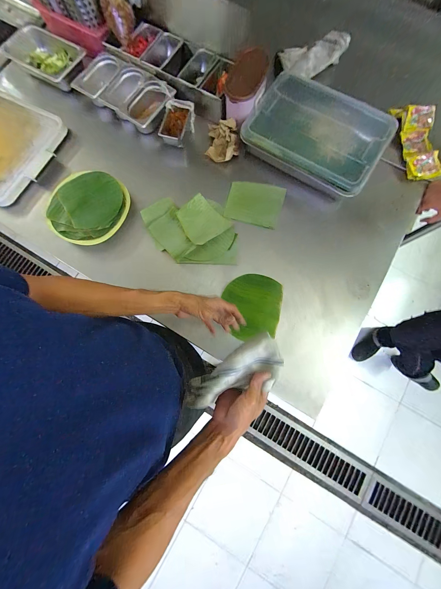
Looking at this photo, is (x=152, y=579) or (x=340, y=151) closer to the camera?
(x=340, y=151)

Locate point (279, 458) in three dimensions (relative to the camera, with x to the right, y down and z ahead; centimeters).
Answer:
(37.3, 103.2, 137.4)

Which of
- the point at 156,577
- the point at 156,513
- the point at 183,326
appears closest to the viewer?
the point at 156,513

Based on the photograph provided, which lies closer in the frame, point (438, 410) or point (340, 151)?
point (340, 151)

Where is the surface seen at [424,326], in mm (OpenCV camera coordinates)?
(1150, 175, 1225)

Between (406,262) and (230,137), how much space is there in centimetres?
174.9

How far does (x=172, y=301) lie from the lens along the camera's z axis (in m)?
0.439

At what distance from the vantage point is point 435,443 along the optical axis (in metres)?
1.472

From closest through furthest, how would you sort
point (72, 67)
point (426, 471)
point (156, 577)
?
point (72, 67)
point (156, 577)
point (426, 471)

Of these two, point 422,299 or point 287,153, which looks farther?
point 422,299

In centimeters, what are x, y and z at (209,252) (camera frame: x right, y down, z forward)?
(-3.5, -12.5, 63.3)

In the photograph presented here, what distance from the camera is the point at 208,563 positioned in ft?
4.154

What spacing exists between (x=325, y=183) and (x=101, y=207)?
0.681 m

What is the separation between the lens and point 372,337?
1441 mm

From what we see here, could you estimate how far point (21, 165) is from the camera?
70.7 centimetres

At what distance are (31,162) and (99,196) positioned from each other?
28.8 cm

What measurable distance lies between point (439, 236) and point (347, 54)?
1.343 meters

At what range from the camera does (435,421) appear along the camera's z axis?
1472 mm

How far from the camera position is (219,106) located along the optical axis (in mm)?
686

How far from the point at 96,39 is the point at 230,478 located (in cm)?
233.1

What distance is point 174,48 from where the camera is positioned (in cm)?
71.4

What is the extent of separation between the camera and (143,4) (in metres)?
0.731

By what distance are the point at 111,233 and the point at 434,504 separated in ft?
7.675
